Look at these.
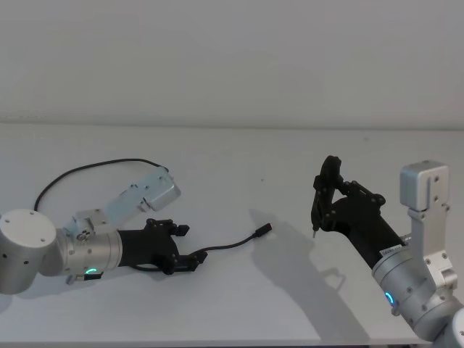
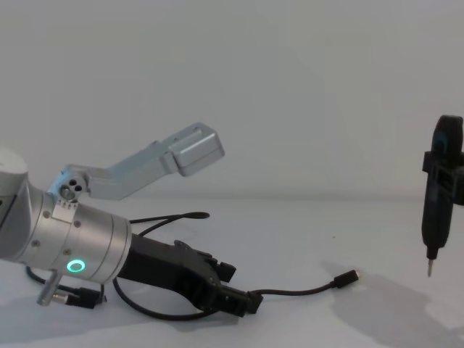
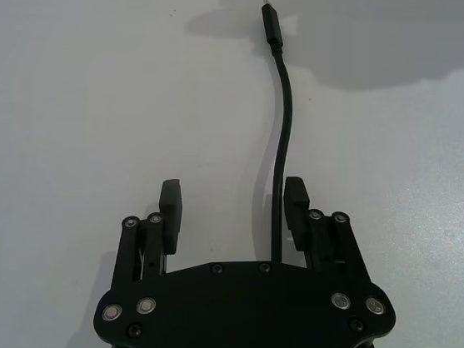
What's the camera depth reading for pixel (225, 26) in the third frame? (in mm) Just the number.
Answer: 236
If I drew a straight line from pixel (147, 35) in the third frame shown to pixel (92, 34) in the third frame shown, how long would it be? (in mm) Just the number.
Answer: 42
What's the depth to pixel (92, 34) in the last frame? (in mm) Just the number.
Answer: 241
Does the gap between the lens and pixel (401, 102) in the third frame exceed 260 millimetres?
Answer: no
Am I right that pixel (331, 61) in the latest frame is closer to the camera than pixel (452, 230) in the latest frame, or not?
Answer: no
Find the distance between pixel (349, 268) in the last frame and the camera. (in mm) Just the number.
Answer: 132
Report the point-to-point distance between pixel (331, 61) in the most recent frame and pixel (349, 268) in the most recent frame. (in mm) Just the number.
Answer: 145
